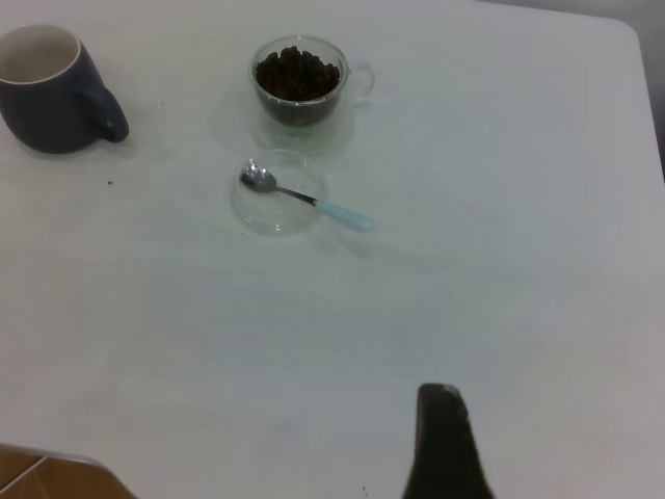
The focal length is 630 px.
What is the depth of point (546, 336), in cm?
50.1
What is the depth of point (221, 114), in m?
0.608
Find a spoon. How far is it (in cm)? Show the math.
Pixel: (255, 177)
Endpoints: (243, 169), (366, 231)
Apparent span = √((366 − 243)² + (231 − 169)²) = 138 px
Actual span ≈ 12.6 cm
Distance = focal length × actual span ÷ apparent span = 630 × 12.6 ÷ 138 = 57.5 cm
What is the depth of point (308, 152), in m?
0.589
